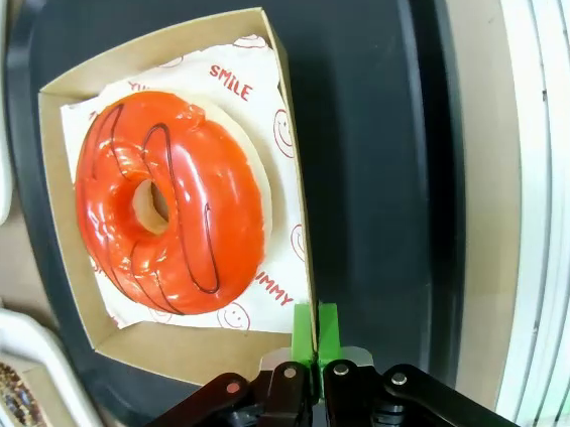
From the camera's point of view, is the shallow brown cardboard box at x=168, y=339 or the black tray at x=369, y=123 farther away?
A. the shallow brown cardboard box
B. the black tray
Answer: A. the shallow brown cardboard box
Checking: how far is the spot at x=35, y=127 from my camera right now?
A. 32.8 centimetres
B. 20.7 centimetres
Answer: B. 20.7 centimetres
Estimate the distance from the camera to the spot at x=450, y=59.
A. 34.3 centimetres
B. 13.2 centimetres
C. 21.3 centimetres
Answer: B. 13.2 centimetres
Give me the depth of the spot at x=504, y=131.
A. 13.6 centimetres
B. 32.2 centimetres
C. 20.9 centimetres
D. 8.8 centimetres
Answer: A. 13.6 centimetres
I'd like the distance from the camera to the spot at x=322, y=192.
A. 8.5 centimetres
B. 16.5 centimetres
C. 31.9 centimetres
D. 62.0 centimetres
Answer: B. 16.5 centimetres
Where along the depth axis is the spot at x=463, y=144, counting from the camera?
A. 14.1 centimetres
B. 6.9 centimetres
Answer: A. 14.1 centimetres
